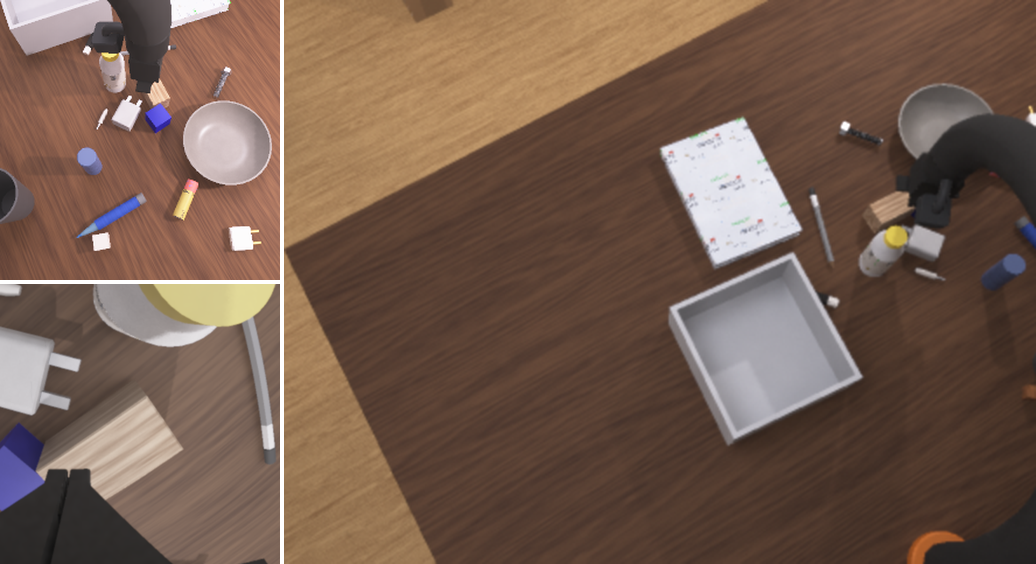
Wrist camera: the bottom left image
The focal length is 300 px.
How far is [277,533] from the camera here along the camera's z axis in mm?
245

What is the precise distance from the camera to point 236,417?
0.635 feet

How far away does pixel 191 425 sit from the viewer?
18.9cm

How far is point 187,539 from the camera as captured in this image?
8.85 inches

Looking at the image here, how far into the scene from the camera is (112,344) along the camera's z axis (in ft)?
0.536

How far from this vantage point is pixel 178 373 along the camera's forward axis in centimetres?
17.6
